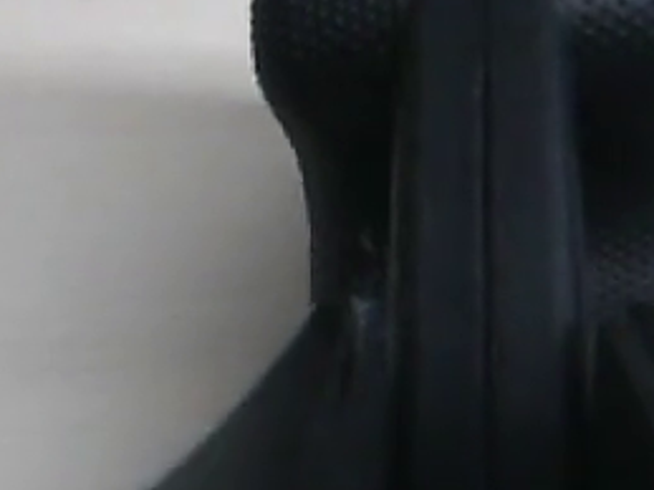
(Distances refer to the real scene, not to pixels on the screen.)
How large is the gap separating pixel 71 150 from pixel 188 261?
0.130 ft

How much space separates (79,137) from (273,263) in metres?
0.057

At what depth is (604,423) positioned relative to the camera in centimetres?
10.7

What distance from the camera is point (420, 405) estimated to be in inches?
4.09

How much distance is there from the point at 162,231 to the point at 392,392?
22.0 cm

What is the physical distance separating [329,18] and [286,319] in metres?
0.209

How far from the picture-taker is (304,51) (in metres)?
0.118

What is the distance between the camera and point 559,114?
0.364ft

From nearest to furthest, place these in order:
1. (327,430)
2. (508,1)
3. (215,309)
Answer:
(327,430) < (508,1) < (215,309)

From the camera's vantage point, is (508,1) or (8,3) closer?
(508,1)

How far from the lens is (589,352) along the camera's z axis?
0.354ft

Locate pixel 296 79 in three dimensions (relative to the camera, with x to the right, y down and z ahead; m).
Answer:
(-0.003, -0.016, 0.120)

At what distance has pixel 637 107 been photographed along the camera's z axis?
4.71 inches

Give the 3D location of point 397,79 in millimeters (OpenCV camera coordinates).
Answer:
(6, -15, 116)

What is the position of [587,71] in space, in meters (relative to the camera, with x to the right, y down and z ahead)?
(0.025, -0.016, 0.116)

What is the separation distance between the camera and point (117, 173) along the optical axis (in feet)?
1.054

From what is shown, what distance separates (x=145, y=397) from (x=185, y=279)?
3.0cm

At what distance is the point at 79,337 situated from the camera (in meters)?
0.308

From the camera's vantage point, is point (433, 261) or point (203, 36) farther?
point (203, 36)

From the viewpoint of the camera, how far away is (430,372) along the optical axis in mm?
104

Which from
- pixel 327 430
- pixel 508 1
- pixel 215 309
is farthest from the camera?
pixel 215 309

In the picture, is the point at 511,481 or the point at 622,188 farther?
the point at 622,188
